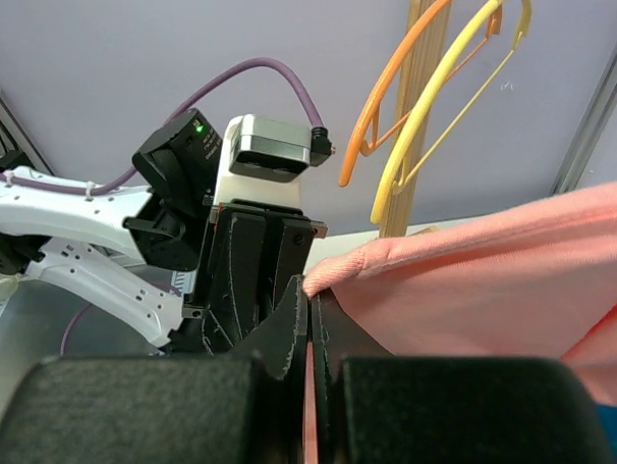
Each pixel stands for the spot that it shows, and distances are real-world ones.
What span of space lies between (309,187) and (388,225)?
202mm

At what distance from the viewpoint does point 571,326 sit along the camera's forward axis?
0.179m

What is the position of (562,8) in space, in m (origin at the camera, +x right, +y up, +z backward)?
(0.390, 0.343, -0.601)

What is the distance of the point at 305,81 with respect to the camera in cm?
64.2

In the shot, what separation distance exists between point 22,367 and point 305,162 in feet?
2.429

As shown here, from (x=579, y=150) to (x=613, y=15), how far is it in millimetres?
250

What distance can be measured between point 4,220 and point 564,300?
0.497 m

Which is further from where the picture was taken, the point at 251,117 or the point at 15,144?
the point at 15,144

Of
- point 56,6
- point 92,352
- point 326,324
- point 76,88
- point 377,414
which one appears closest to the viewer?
point 377,414

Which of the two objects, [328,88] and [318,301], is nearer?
[318,301]

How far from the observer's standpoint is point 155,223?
36.6cm

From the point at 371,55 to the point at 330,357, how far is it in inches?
24.81

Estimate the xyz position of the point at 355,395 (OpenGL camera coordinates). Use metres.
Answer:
(0.004, -0.014, -0.033)

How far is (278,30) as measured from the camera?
0.582 m

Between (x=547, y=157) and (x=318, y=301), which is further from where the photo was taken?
(x=547, y=157)

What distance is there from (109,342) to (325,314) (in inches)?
29.01

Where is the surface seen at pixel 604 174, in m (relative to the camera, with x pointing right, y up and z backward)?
(0.574, 0.111, -0.757)

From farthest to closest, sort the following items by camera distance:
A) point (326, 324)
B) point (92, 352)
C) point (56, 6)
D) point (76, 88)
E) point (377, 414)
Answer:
point (92, 352), point (76, 88), point (56, 6), point (326, 324), point (377, 414)

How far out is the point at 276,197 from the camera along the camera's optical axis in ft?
0.878

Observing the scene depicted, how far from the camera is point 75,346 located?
72.0cm

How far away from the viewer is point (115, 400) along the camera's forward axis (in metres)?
0.032

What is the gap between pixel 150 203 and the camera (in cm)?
38.4

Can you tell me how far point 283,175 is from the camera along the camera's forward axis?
0.833ft
